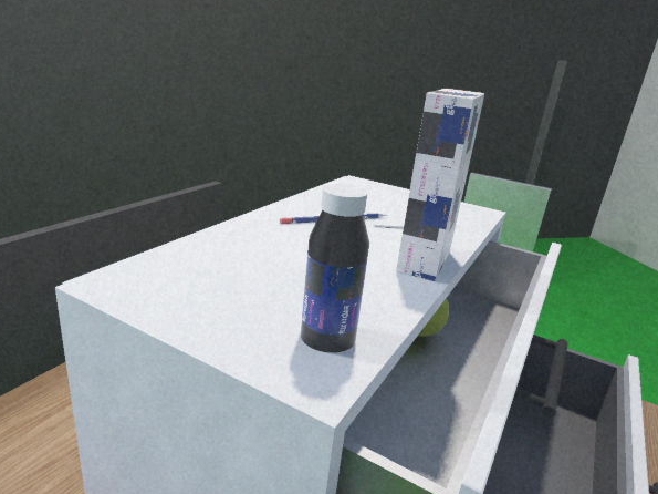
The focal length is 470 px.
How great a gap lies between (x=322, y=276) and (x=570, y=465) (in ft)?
1.607

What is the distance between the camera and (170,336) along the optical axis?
13.31 inches

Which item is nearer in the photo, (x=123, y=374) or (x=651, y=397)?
(x=123, y=374)

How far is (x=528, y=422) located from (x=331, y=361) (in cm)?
46.5

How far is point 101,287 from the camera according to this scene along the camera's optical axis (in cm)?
39.1

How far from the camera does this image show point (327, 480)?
29.0 centimetres

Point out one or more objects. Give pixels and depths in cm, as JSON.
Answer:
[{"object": "bottle", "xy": [335, 270], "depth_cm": 31.4}, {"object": "box", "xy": [438, 179], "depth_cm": 43.1}]

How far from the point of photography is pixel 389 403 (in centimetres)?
48.2

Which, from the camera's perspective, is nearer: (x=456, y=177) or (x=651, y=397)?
(x=456, y=177)

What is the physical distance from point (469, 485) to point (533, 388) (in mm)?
520

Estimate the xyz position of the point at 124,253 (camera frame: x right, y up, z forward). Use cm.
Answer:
(-38.8, -1.2, 89.2)

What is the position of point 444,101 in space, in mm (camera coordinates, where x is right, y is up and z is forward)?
(98, 124, 407)

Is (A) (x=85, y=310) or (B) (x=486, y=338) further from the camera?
(B) (x=486, y=338)

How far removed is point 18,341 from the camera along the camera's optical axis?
0.752 m

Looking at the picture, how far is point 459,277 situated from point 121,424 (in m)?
0.354

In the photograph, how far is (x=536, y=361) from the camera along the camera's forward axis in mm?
713

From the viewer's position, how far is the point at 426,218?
44.7 centimetres

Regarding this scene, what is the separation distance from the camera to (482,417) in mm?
352
